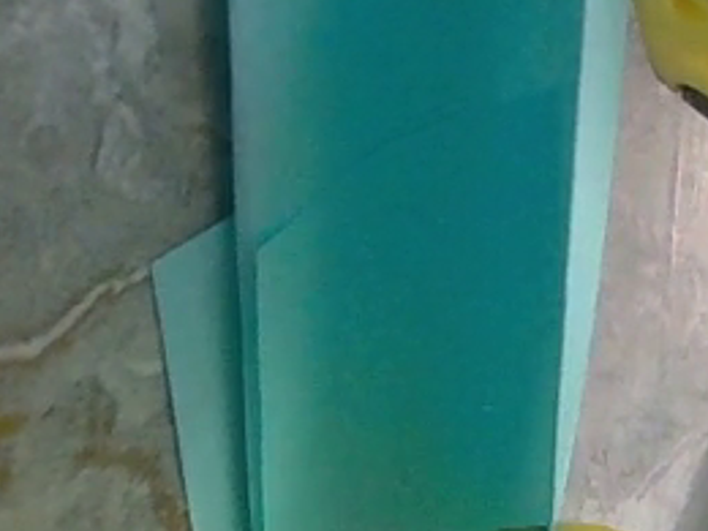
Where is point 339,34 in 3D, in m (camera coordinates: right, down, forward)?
(-0.001, -0.015, 0.069)

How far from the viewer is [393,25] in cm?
6.9

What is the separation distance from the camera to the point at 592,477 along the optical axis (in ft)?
0.599

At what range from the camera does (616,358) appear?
183 millimetres

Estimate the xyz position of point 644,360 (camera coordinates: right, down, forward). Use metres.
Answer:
(0.056, 0.019, 0.205)

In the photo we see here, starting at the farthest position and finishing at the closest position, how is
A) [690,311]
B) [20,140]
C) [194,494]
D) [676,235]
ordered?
[690,311] → [676,235] → [194,494] → [20,140]

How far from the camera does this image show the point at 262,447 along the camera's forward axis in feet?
0.269

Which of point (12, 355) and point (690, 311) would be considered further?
point (690, 311)

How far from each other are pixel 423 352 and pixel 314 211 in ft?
0.044

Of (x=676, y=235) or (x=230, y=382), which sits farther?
(x=676, y=235)

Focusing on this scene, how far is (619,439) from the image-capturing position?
195mm

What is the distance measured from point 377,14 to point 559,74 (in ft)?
0.041

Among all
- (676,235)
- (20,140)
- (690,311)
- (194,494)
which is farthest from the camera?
(690,311)

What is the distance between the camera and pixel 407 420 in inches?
3.21

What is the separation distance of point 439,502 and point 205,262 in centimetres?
2.7

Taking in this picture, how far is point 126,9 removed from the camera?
6.3 centimetres

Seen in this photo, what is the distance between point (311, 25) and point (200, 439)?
3.0cm

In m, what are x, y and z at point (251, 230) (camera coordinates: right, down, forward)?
(-0.007, -0.002, 0.075)

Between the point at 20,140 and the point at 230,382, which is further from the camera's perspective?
the point at 230,382

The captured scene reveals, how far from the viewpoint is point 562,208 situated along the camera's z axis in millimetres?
71

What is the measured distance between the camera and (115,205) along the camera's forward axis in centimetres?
6.6
